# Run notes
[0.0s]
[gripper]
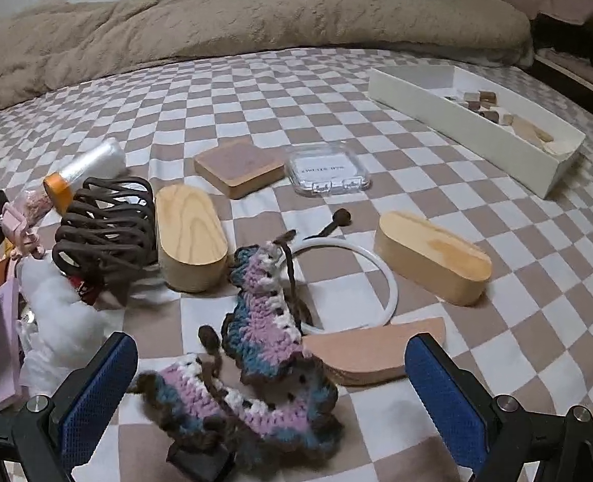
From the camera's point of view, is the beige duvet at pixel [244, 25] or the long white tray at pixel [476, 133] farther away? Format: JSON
{"result": "beige duvet"}
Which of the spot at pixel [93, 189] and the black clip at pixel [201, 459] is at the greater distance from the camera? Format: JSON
{"result": "spot at pixel [93, 189]"}
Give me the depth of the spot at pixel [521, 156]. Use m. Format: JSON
{"result_m": 0.288}
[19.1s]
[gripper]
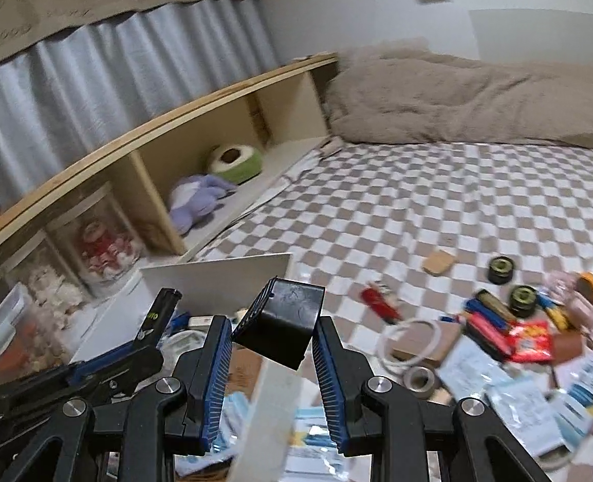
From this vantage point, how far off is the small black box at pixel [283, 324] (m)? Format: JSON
{"result_m": 0.106}
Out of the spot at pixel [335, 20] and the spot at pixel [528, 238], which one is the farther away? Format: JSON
{"result": "spot at pixel [335, 20]"}
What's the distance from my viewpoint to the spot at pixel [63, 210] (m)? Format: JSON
{"result_m": 0.505}
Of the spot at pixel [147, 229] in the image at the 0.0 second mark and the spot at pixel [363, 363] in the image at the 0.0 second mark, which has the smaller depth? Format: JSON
{"result": "spot at pixel [363, 363] in the image at the 0.0 second mark"}
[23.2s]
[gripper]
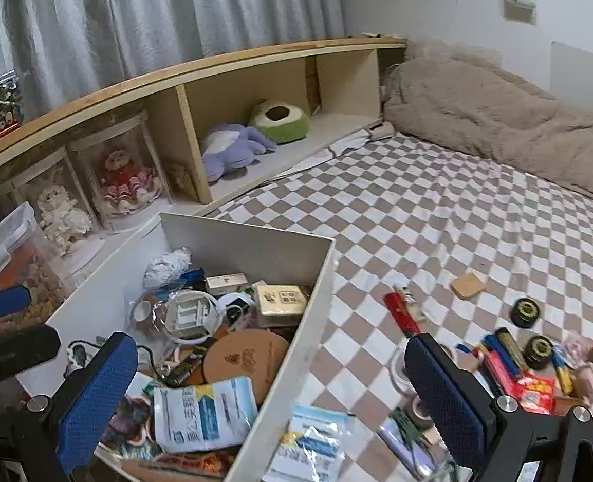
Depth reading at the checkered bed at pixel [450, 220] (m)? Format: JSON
{"result_m": 0.582}
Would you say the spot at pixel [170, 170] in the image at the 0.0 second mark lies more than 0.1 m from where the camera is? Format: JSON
{"result": true}
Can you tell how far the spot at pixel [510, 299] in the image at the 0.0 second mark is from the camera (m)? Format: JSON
{"result_m": 0.186}
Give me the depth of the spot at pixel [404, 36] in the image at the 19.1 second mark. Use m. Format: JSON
{"result_m": 0.998}
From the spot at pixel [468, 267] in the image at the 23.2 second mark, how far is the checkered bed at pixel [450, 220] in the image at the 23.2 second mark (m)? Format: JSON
{"result_m": 0.127}
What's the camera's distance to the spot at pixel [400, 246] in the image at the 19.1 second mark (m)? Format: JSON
{"result_m": 0.553}
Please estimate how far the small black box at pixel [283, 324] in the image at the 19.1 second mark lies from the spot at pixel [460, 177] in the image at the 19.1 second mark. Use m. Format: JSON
{"result_m": 0.723}
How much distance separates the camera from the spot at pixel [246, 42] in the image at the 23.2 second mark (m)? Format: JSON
{"result_m": 0.859}
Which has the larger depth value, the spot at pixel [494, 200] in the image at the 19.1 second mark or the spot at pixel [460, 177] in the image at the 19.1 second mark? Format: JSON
{"result": "spot at pixel [460, 177] in the image at the 19.1 second mark"}
